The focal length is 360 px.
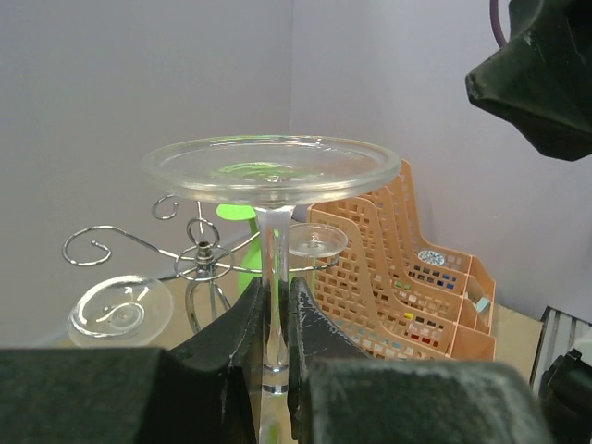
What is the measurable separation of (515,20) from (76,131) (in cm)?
63.3

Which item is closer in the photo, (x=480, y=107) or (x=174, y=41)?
(x=480, y=107)

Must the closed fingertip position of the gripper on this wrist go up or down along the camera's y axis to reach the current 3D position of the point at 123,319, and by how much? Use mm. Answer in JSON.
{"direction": "down", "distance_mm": 41}

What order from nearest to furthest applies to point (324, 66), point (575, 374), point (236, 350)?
point (236, 350)
point (575, 374)
point (324, 66)

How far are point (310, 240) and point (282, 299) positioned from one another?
241 millimetres

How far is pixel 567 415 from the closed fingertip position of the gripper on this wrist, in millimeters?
573

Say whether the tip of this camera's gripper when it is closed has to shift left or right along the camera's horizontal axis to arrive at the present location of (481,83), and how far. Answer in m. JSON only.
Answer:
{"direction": "right", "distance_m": 0.073}

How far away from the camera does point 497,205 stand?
77.2 centimetres

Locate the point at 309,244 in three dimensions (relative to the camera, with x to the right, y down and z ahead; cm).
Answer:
(0.9, 1.9, 35.8)

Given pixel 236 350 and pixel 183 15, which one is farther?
pixel 183 15

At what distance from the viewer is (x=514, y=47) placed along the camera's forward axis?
14.2 cm

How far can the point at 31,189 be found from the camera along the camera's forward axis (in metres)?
0.567

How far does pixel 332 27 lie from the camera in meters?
0.851

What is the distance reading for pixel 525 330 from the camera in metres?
0.734

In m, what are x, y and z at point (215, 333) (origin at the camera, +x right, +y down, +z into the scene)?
(-0.021, 0.027, 0.088)

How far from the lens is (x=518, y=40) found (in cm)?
14.5

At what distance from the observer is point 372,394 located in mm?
31

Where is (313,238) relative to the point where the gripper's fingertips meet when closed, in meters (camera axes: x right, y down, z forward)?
(0.021, -0.012, 0.217)

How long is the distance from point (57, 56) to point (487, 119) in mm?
770

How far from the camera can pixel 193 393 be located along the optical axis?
41 mm

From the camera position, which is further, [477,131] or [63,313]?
[477,131]

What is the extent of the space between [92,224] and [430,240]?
2.467ft

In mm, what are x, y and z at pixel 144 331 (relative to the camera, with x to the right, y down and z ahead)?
(-107, 73, 245)

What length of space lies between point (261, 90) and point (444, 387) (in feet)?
3.089

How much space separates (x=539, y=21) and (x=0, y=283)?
748 millimetres

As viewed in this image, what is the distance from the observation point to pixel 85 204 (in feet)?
2.112

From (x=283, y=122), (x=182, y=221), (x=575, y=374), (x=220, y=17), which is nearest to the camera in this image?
(x=575, y=374)
